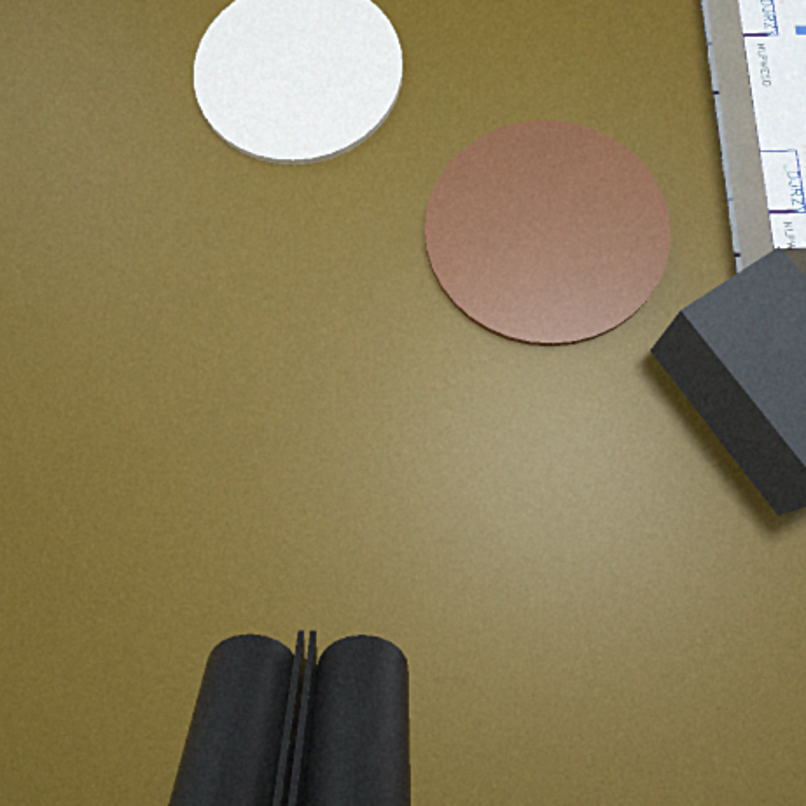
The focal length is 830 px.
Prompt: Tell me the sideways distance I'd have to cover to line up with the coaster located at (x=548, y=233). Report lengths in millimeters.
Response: Right by 70 millimeters.

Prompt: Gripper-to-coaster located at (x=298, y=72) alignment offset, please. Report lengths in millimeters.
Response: Left by 28 millimeters, then up by 46 millimeters.

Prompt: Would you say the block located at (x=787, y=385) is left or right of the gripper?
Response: Right.

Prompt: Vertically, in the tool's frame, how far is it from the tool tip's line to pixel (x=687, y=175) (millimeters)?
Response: Up by 12 millimeters.

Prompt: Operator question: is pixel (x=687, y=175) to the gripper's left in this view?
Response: Nope.

